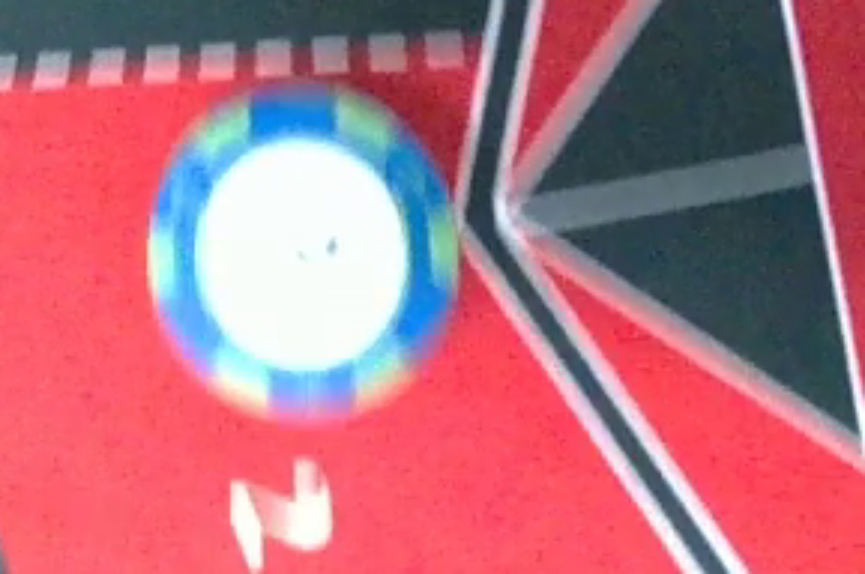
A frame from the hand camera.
1. depth of the blue chip
Reply in plain English.
About 5.8 inches.
2. How wide do my fingers need to spread to hold the blue chip? Reply in plain English.
Just about 1.5 inches.
